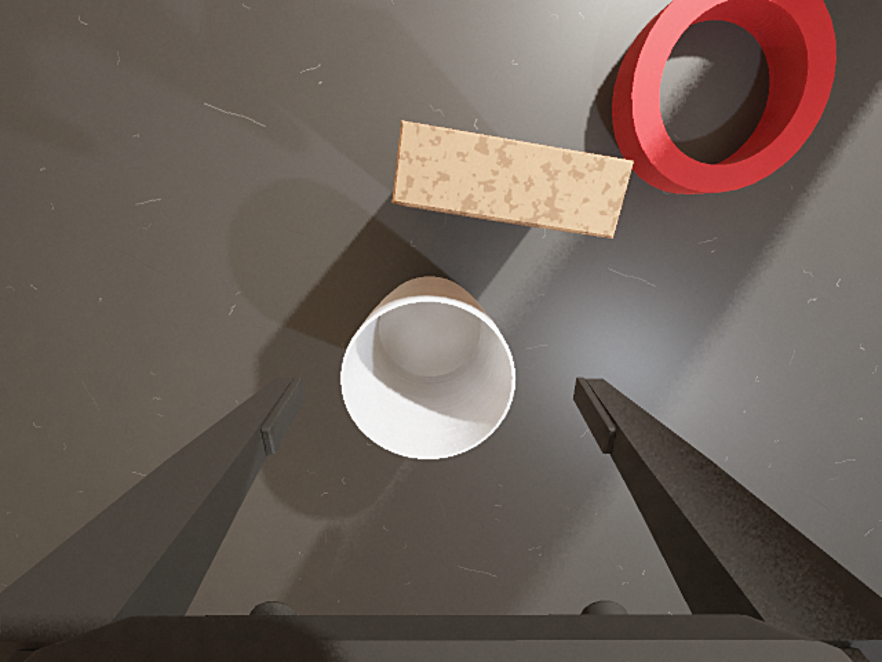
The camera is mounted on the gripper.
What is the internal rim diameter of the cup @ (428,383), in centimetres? Approx. 7.5 cm.
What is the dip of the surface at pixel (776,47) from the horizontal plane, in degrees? Approx. 90 degrees.
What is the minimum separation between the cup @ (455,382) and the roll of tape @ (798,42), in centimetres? Approx. 11.9 cm.
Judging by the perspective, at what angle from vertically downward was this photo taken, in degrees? Approx. 17 degrees.
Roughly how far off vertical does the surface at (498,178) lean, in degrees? Approx. 90 degrees.
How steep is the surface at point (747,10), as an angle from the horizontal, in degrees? Approx. 90 degrees.
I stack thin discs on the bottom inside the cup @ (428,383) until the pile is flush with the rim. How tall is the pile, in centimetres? Approx. 8.6 cm.
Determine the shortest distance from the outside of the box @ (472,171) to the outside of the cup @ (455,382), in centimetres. Approx. 3.5 cm.
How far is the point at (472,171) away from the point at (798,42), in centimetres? Approx. 21.0 cm.
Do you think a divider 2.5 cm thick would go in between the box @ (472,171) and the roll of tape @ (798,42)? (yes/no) Yes.
